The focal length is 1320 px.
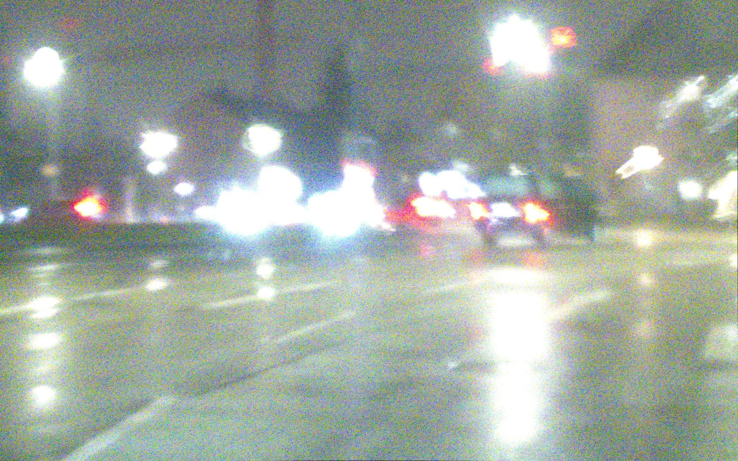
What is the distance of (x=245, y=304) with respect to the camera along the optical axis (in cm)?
1699

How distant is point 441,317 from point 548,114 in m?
31.1

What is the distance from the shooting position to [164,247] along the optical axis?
2896 cm

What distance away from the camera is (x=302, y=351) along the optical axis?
1226 cm

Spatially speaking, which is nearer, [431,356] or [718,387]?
[718,387]

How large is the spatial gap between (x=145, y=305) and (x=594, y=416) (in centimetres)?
842

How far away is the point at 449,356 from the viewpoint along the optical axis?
12.2 m

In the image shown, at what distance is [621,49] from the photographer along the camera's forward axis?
148 ft

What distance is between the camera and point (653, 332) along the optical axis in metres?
14.2

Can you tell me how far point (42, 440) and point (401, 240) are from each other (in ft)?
124

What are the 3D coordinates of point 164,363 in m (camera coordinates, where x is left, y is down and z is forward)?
(1.74, 1.18, 11.31)

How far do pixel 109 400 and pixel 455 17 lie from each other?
3733cm

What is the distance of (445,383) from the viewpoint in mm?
10382

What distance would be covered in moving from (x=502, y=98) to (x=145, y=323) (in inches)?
1277

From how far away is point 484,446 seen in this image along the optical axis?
792 centimetres

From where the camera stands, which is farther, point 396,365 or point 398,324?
point 398,324

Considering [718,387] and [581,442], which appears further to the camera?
[718,387]

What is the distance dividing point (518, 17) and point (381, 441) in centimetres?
3881

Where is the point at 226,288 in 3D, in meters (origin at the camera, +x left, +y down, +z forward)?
(2.06, 0.92, 19.38)

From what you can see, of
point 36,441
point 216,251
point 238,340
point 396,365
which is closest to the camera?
point 36,441

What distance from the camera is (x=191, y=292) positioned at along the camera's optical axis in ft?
61.4

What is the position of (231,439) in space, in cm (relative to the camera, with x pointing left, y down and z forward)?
(82, 129, 800)

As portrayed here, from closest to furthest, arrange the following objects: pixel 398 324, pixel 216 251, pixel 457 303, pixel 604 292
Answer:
pixel 398 324
pixel 457 303
pixel 604 292
pixel 216 251
